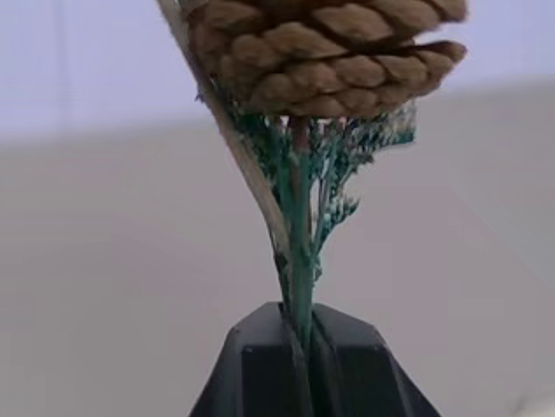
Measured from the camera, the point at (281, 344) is 3.3 in away.
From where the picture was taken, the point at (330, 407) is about 2.8 in away.
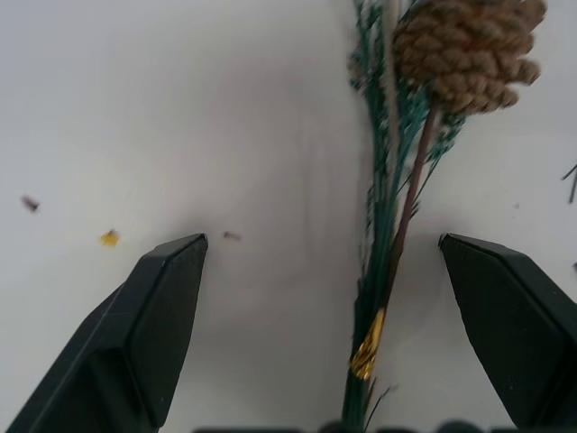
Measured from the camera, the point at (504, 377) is 2.9 in away.
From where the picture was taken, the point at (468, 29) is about 3.5 in away.
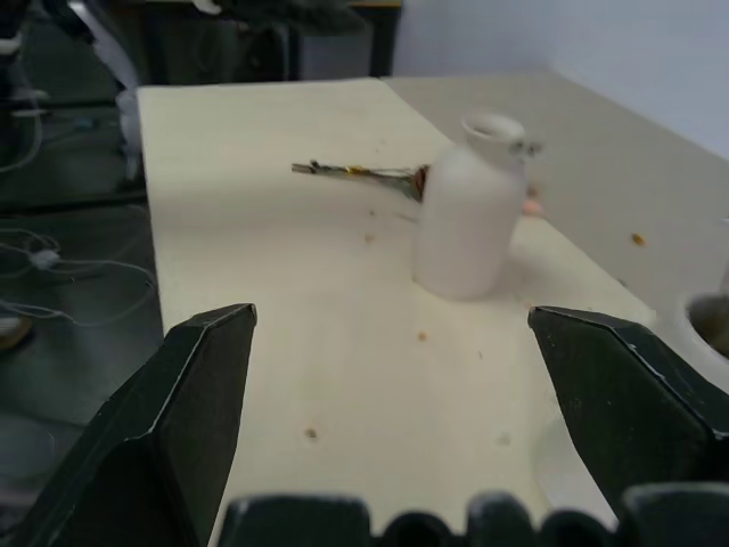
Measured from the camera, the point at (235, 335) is 3.5 in away.
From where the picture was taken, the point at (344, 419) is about 11.1 in away.
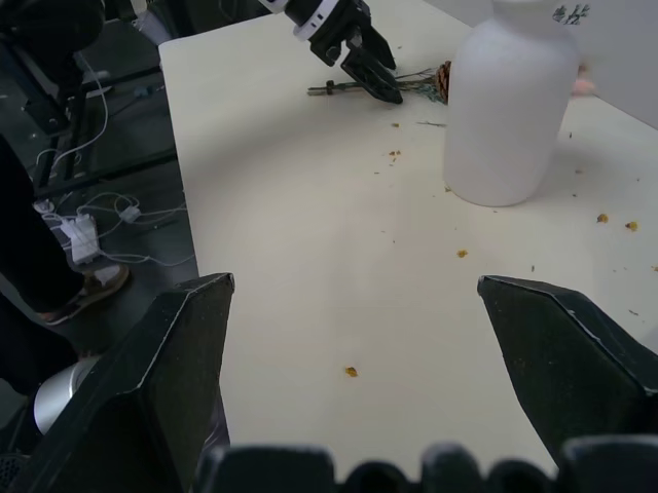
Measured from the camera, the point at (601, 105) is 14.8 in away.
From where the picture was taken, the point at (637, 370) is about 2.3 in away.
